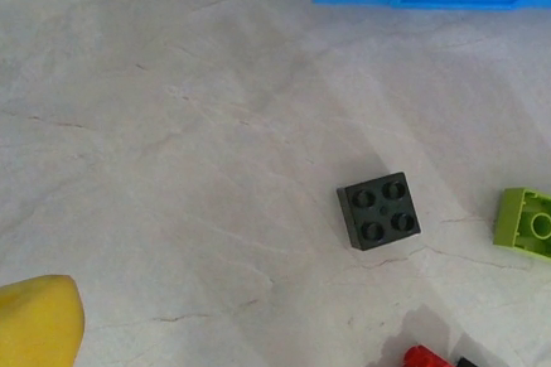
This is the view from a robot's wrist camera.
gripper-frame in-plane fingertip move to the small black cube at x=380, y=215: 30 millimeters to the right and 77 millimeters down
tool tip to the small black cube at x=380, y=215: 151 millimeters
